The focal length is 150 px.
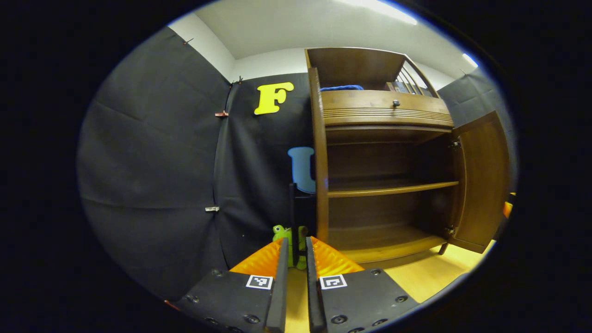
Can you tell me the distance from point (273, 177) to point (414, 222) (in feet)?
3.201

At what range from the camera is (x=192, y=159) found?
65.0 cm

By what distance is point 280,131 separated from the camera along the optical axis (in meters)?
0.932

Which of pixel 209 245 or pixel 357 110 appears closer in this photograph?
pixel 357 110

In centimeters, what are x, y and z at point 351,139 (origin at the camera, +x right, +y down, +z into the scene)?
(25.7, -15.2, 63.4)

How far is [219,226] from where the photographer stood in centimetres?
81.2

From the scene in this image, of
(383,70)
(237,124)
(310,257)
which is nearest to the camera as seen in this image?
(310,257)

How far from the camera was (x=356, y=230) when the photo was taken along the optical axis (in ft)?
2.448

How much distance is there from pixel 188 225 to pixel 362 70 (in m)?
1.393

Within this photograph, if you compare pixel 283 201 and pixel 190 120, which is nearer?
pixel 190 120

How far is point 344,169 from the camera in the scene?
0.790 meters

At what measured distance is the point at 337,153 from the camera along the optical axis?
31.25 inches

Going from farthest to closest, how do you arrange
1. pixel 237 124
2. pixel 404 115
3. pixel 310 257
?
pixel 237 124 > pixel 404 115 > pixel 310 257

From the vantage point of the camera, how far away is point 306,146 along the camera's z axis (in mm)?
914

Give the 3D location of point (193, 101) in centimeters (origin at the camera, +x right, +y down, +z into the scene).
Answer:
(-56.4, -42.3, 59.1)

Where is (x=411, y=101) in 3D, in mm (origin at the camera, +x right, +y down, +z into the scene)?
(420, -273, 358)

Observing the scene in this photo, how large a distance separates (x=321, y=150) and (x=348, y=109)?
1.157 ft

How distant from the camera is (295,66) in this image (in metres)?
1.043

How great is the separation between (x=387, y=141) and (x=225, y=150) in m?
0.993

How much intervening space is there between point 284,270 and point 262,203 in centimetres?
88.7

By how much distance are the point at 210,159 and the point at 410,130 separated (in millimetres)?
1013

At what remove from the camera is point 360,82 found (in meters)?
0.757
